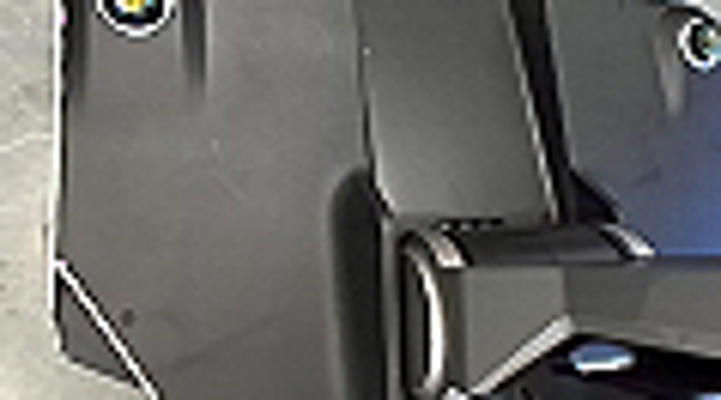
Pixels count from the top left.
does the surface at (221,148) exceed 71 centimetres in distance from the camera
No

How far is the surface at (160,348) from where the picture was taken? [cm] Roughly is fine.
Approximately 38 centimetres.

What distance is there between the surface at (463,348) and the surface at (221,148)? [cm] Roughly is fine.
I get 23 centimetres.

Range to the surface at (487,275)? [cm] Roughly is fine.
The depth is 32 centimetres.

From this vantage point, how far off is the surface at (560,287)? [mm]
Depth: 277 millimetres.

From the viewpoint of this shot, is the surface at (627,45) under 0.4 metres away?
No

